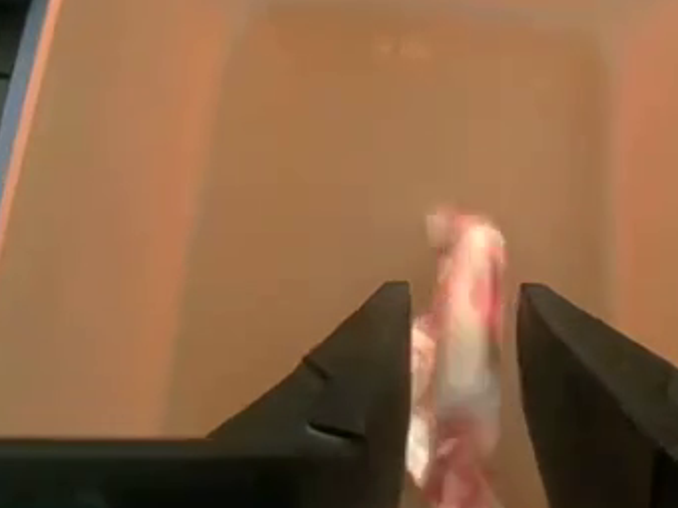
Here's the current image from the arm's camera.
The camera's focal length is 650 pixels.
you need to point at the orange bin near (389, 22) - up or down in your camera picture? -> Up.
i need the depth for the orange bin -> 0.184 m.
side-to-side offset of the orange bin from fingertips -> 0.017 m to the left.
